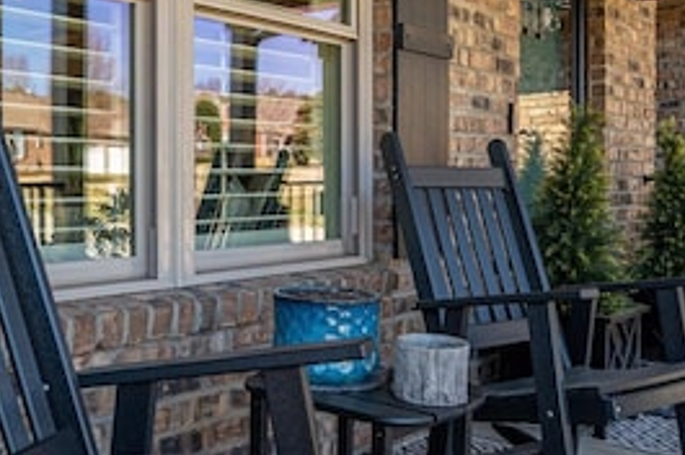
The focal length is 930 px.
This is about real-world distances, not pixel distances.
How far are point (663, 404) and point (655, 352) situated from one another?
2.12 m

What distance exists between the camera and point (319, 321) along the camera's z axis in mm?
2118

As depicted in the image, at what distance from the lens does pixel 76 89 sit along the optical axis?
2386 mm

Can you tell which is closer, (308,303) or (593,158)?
(308,303)

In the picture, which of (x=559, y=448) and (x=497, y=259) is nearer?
(x=559, y=448)

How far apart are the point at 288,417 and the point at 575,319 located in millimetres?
2051

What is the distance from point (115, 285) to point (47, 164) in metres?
0.37

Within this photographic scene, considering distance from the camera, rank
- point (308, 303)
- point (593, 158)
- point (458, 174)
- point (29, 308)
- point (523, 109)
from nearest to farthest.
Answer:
point (29, 308), point (308, 303), point (458, 174), point (593, 158), point (523, 109)

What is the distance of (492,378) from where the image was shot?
4.01 m

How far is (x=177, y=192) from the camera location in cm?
259

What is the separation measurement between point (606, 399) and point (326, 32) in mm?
1543

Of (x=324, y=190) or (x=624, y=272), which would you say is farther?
(x=624, y=272)

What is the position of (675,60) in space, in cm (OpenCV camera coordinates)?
(291, -148, 852)

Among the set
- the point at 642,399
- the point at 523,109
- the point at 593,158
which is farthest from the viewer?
the point at 523,109

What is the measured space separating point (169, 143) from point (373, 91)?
105 centimetres

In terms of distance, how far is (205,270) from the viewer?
2751 millimetres

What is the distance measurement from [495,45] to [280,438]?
3.01 metres

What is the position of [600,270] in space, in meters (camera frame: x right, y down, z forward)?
(1.06, 0.17, 4.05)

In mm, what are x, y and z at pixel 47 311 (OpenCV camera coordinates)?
(-507, 144, 1563)

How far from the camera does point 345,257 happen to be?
335 cm

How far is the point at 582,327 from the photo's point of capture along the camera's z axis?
129 inches

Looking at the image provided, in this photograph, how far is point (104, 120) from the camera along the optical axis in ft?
8.08

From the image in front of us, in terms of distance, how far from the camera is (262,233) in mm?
3056
